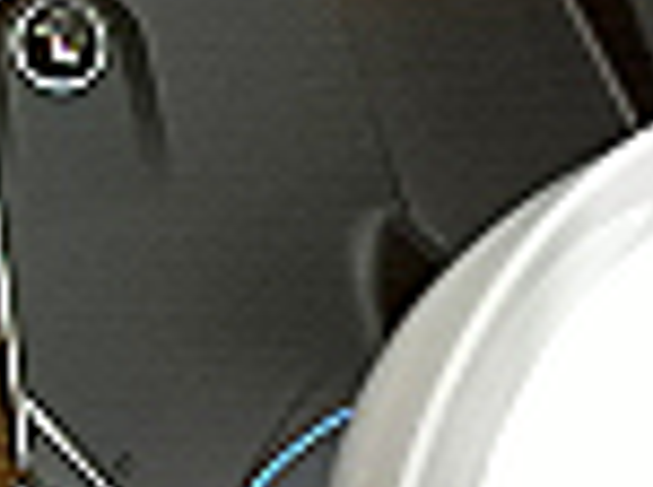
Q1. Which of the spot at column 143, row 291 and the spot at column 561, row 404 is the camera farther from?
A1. spot at column 143, row 291

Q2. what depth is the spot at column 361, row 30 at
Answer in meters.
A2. 0.507

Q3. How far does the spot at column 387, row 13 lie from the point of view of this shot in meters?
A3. 0.518

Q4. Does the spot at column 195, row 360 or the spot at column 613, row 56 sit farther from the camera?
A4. spot at column 613, row 56

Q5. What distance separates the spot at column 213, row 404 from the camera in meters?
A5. 0.427

